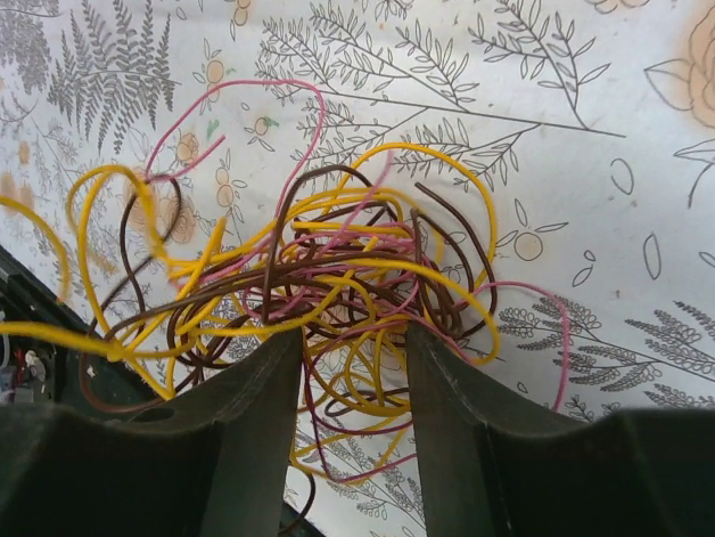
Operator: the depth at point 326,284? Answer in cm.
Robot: 14.5 centimeters.
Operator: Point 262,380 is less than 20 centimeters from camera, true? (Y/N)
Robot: Y.
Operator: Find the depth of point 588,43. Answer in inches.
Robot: 5.1 inches.
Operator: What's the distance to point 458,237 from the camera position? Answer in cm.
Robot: 16.0 centimeters.
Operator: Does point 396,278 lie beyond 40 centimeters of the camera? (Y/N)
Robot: N.
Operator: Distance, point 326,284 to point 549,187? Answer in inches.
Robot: 3.0 inches.
